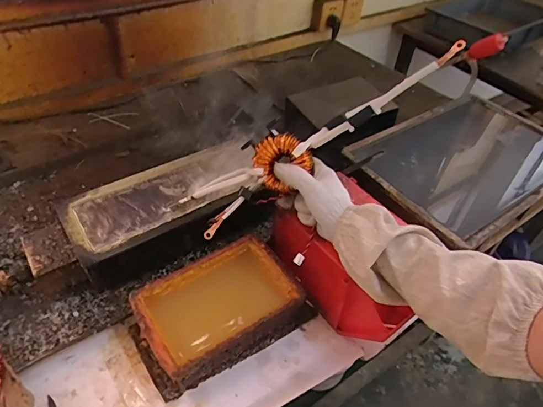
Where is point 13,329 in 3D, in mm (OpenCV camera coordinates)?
(-350, 171, 545)

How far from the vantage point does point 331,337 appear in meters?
0.564

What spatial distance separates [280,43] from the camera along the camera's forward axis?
4.144 feet

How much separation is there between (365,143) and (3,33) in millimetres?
752

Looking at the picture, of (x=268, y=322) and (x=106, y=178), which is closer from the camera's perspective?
(x=268, y=322)

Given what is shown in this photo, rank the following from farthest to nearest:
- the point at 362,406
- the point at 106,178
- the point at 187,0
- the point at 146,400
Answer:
the point at 362,406 → the point at 187,0 → the point at 106,178 → the point at 146,400

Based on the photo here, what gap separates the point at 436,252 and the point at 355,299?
12.4cm

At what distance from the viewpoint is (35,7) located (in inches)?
32.05

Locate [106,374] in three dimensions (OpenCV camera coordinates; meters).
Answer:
(-0.212, 0.219, 0.515)

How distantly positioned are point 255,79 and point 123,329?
0.795m

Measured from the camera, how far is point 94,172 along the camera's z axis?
0.779 metres

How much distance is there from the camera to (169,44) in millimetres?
1026

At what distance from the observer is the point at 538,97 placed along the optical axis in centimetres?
108.7

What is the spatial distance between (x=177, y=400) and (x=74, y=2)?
0.823 meters

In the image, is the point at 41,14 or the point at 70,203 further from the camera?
the point at 41,14

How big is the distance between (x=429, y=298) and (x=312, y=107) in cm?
55.0

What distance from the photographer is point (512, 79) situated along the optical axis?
3.622 feet

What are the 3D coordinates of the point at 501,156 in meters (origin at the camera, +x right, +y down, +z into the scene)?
(0.510, -0.104, 0.893)

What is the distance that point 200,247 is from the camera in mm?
649

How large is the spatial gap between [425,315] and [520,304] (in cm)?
10.4

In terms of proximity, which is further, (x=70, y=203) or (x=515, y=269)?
(x=70, y=203)

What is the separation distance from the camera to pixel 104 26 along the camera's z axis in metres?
0.902

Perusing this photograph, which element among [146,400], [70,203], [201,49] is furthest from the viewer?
[201,49]
